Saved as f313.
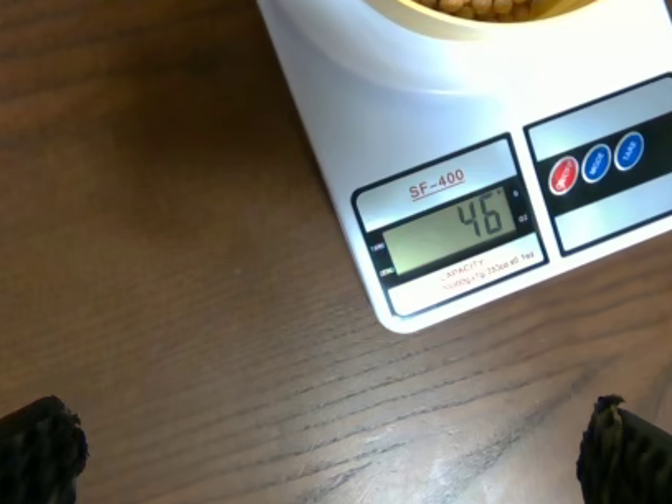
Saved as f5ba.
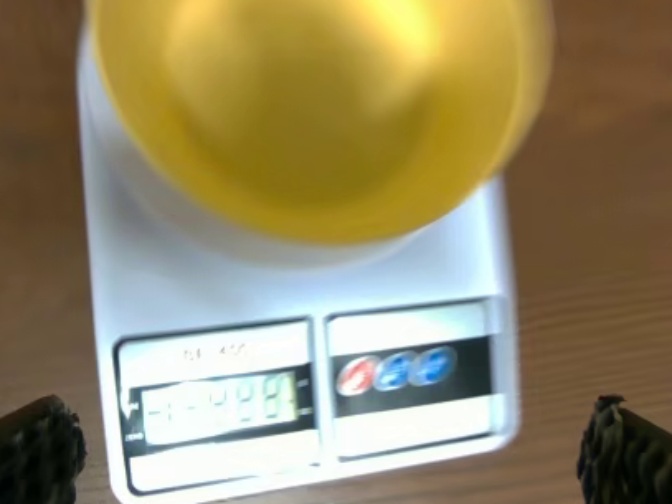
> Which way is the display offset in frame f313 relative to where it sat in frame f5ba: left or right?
Right
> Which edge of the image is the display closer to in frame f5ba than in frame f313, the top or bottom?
Bottom
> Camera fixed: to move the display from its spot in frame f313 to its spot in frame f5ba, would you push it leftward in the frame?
Yes
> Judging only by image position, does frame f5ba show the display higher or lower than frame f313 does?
Lower
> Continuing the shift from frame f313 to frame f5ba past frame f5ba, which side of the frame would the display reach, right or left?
Left
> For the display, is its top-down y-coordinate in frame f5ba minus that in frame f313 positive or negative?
Positive
